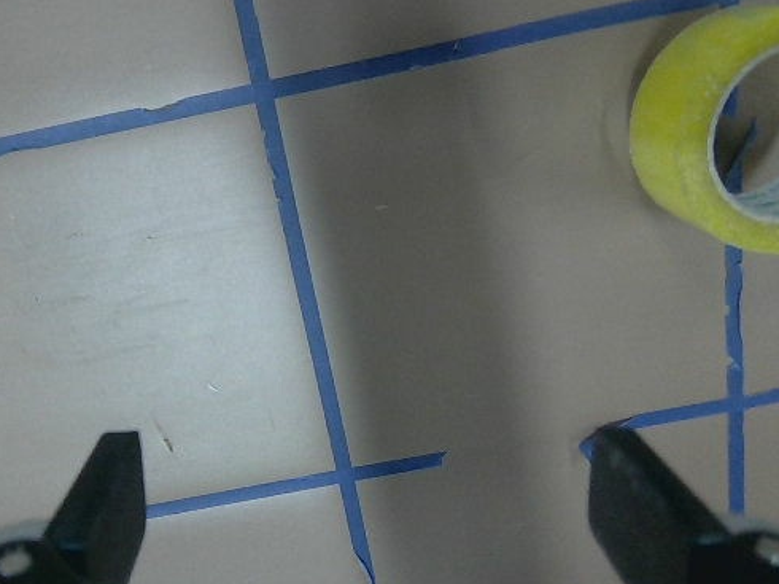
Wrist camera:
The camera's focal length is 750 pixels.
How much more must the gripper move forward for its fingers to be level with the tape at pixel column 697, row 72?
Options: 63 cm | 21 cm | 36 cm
21 cm
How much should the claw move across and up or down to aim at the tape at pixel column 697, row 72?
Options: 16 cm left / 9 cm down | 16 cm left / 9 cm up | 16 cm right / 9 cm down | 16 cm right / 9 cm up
16 cm right / 9 cm up
